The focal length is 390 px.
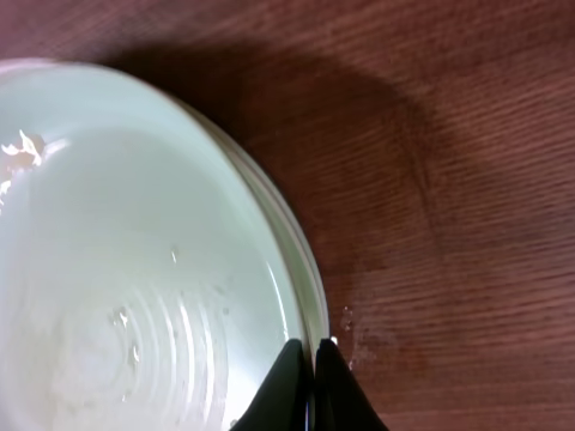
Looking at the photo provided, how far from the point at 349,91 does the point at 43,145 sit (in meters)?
0.108

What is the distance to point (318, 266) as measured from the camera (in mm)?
153

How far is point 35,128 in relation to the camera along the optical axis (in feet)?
0.452

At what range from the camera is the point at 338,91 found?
12.7cm

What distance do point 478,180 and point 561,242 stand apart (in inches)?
1.37

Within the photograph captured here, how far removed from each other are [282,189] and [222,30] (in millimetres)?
58

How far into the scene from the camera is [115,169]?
0.447 feet

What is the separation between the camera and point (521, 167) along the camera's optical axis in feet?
0.390

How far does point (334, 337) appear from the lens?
0.161 metres

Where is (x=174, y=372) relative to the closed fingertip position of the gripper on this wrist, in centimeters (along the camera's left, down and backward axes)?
(4.3, 1.9, -3.8)

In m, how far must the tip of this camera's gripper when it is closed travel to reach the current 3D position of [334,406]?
0.034

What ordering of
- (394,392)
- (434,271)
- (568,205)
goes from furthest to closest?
(394,392), (434,271), (568,205)

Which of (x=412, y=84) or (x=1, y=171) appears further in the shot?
(x=1, y=171)

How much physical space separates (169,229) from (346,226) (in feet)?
0.204

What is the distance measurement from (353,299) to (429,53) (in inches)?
3.65

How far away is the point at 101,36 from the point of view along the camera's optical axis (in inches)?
5.75

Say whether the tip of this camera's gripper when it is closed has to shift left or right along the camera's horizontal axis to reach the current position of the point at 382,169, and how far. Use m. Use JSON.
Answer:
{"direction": "right", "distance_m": 0.027}

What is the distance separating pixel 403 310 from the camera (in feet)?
0.488

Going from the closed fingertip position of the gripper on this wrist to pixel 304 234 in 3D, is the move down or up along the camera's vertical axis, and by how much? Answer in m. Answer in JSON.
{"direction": "up", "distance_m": 0.027}

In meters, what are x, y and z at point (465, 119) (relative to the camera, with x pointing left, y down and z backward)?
(-0.056, -0.030, -0.119)

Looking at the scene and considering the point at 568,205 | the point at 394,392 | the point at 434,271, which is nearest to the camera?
the point at 568,205

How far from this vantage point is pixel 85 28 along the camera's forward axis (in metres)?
0.147

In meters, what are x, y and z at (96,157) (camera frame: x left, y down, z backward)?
(0.066, -0.020, -0.138)

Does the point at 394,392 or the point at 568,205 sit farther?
the point at 394,392

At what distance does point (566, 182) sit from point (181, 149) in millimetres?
124

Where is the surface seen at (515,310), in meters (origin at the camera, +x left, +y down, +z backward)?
(-0.083, 0.035, -0.136)

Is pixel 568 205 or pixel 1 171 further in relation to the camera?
pixel 1 171
